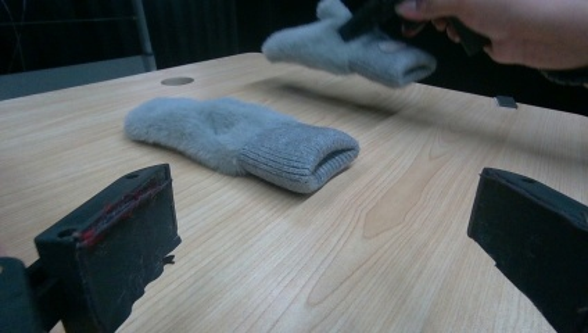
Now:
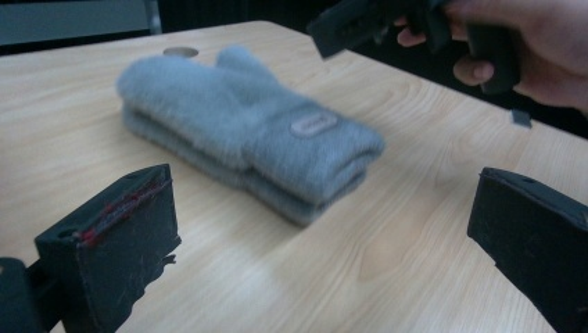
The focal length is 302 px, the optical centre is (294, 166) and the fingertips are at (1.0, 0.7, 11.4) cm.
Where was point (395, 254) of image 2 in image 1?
[397, 214]
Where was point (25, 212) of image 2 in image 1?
[34, 211]
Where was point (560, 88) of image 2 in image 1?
[525, 48]
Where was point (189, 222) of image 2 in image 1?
[192, 207]
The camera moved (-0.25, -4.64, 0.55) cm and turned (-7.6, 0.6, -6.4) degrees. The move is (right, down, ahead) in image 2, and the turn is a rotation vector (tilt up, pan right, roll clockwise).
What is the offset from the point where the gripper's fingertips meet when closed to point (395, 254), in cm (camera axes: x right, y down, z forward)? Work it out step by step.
Match in image 1: (397, 214)
Lens distortion: small
Without the rotation = (397, 214) rotated by (7.6, -0.6, 6.4) degrees = (388, 184)
Disparity in y = 184 - 254 = -70 px
Pixels from centre = 184 - 166 = 18 px
Depth = (focal length · move down - pixels from centre · move ahead) / disparity = (302 · (-4.64) - 18 · 0.55) / (-70) = (-1401.28 - 9.9) / (-70) = -1411.18 / (-70) = 20.2 cm
Right of the camera = (x - centre x) · depth / focal length = (395 - 294) · 20.2 / 302 = 6.8 cm
Down from the camera = (y - centre y) · depth / focal length = (254 - 166) · 20.2 / 302 = 5.9 cm
Offset = (right, down, depth) - fingertips = (6.8, 5.9, 20.2) - (1.0, 0.7, 11.4) = (5.8, 5.2, 8.8) cm
If I closed now, would that point be between the fingertips? no
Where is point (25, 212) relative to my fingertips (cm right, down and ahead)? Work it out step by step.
Match in image 1: (34, 211)
Lens distortion: small
Without the rotation = (34, 211) rotated by (7.6, -0.6, 6.4) degrees = (28, 141)
Disparity in y = 141 - 212 = -71 px
Pixels from centre = 141 - 166 = -25 px
Depth = (focal length · move down - pixels from centre · move ahead) / disparity = (302 · (-4.64) - (-25) · 0.55) / (-71) = (-1401.28 - (-13.75)) / (-71) = -1387.53 / (-71) = 19.5 cm
Right of the camera = (x - centre x) · depth / focal length = (25 - 294) · 19.5 / 302 = -17.4 cm
Down from the camera = (y - centre y) · depth / focal length = (212 - 166) · 19.5 / 302 = 3.0 cm
Offset = (right, down, depth) - fingertips = (-17.4, 3.0, 19.5) - (1.0, 0.7, 11.4) = (-18.4, 2.3, 8.1) cm
If I closed now, would that point be between the fingertips? no
